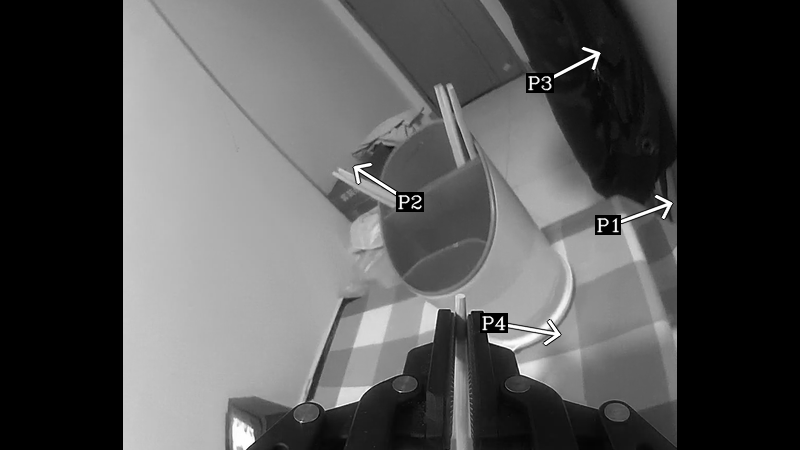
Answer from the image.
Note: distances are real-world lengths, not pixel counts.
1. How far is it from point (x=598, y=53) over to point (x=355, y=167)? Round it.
61 in
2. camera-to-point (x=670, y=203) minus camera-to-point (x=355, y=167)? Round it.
-50 in
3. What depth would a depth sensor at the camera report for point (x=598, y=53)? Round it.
11 in
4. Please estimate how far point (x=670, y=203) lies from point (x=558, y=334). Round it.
19 in
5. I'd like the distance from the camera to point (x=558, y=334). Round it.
9 in
